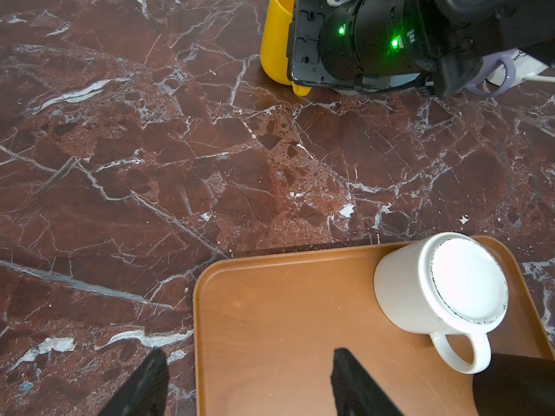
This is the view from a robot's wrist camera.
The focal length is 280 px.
measured fingertip distance to the tray at 284,345 ... 20.8cm.
lateral correction for the white mug at 412,290 ... Right by 14.9cm.
the white mug at 412,290 forward separation from the fingertips along the gripper's axis ... 12.9cm.
